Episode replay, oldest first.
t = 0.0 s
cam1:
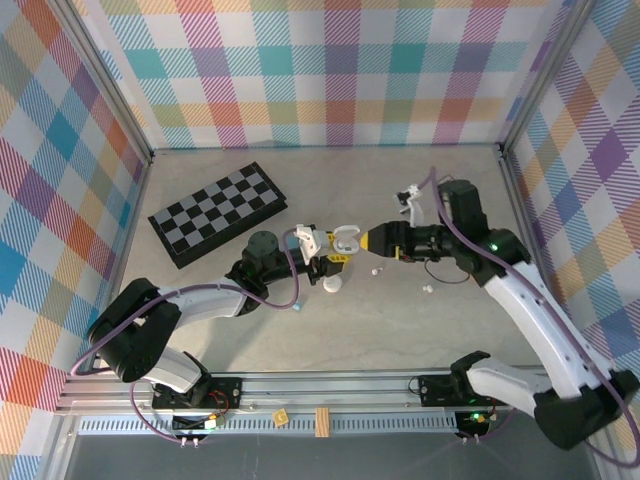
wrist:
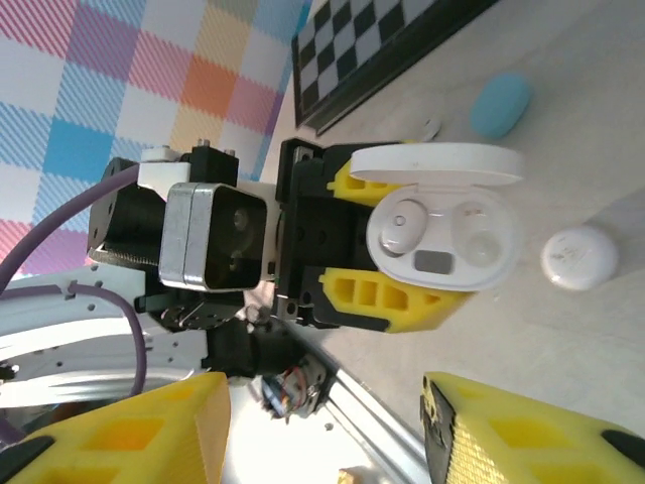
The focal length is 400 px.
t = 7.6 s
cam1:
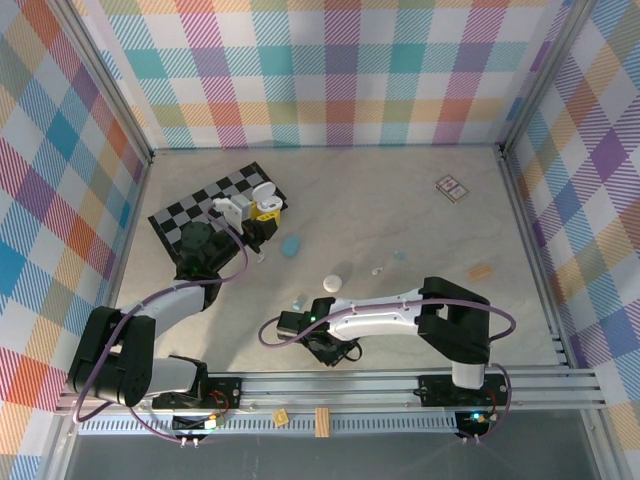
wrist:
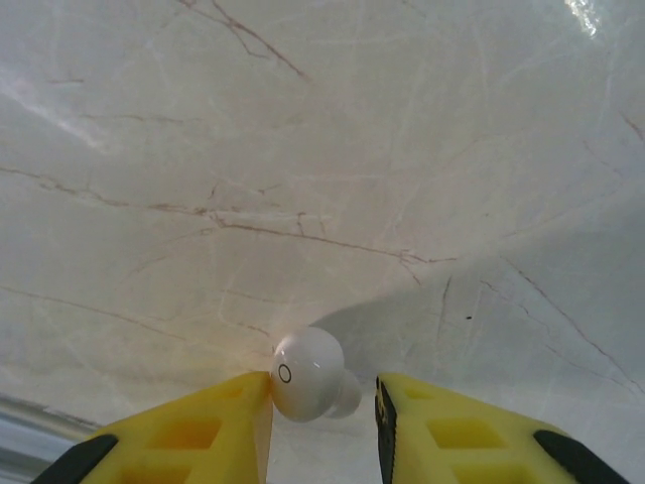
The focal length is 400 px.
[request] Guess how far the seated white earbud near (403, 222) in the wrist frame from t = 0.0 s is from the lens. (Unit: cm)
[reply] 15.6 cm
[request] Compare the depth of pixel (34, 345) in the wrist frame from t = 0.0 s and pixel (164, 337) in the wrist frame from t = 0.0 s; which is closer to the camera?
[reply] pixel (34, 345) in the wrist frame from t = 0.0 s
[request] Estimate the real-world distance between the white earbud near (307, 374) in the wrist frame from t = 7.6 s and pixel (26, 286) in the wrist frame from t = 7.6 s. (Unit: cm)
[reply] 5.9 cm
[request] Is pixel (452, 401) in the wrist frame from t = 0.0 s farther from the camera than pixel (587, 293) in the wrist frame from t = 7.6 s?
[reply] no
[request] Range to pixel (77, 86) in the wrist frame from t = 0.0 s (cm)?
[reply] 60.8 cm
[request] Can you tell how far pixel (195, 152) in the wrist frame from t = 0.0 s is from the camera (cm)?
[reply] 16.2 cm
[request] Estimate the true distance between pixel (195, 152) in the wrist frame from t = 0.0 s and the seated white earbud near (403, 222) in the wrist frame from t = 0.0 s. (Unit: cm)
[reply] 8.9 cm
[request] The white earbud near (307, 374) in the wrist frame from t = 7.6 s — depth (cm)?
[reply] 8.6 cm
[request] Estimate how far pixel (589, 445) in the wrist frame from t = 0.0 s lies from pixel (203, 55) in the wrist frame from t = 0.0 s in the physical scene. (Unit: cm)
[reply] 77.0 cm
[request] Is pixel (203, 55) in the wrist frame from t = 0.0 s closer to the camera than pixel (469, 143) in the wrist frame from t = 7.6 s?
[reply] no
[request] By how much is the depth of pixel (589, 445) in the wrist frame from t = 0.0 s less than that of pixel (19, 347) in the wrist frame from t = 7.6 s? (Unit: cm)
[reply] 2.3 cm
